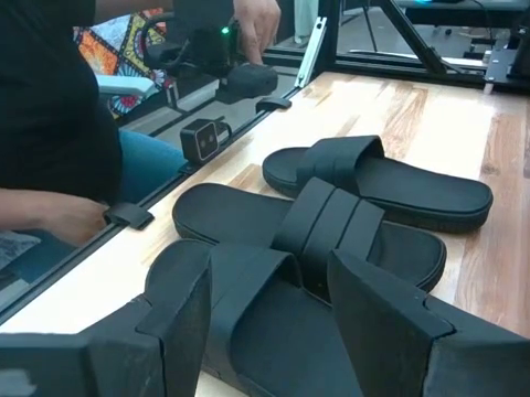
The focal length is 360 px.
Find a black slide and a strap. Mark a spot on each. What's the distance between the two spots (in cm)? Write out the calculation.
Black slide: pixel (428, 200), depth ~ 35.7 cm
Strap: pixel (330, 159), depth ~ 38.0 cm
Gap in the image plane ~ 10.2 cm
Depth gap = 38.0 - 35.7 = 2.3 cm
Total distance = sqrt(gap in the image plane**2 + depth gap**2) = sqrt(10.2**2 + 2.3**2) = 10.5 cm
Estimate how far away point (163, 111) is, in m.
2.928
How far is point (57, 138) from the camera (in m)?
0.533
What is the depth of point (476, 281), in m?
0.307
